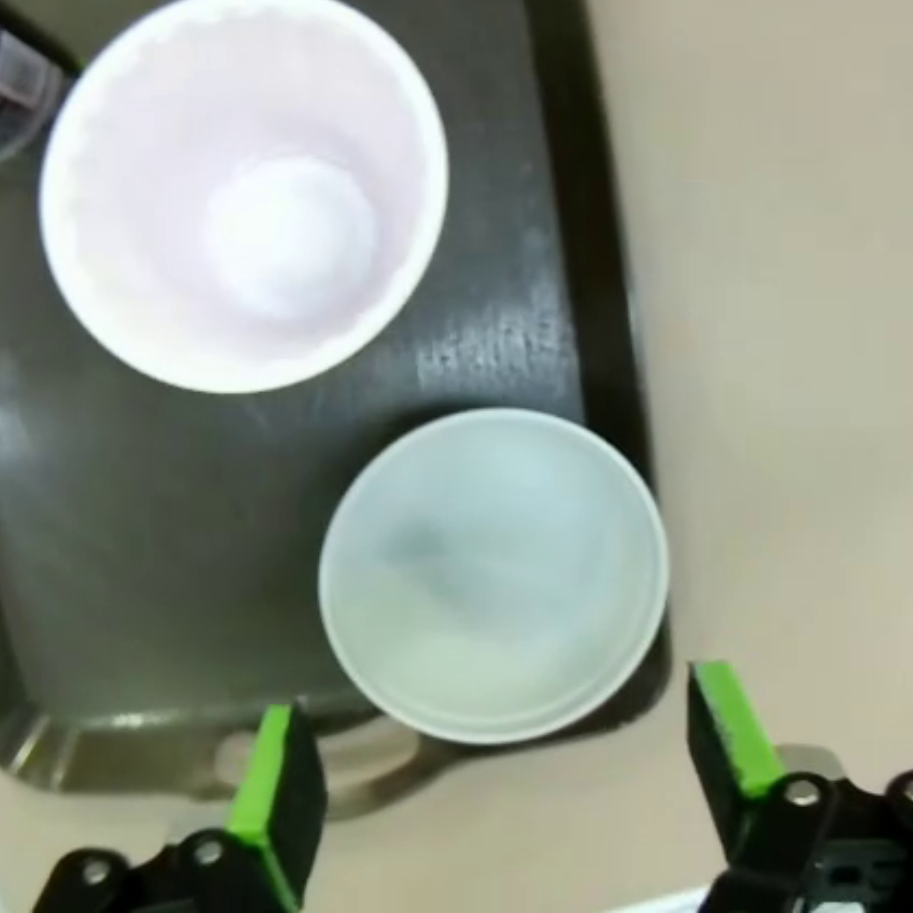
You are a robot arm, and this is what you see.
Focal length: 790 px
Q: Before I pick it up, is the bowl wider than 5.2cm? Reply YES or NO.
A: YES.
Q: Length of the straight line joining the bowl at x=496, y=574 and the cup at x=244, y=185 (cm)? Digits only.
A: 17.6
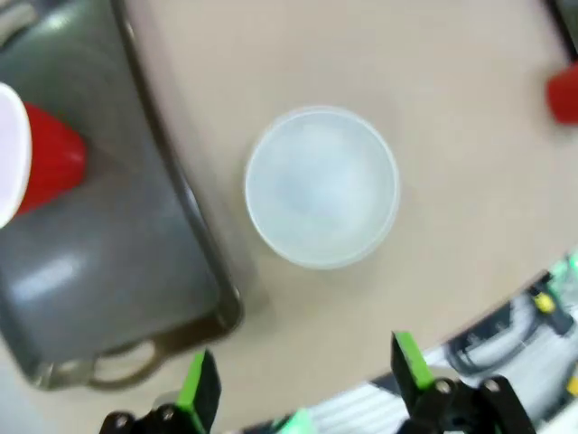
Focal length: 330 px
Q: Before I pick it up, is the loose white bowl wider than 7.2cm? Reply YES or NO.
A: YES.
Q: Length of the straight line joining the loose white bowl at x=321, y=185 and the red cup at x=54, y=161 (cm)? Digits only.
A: 20.1
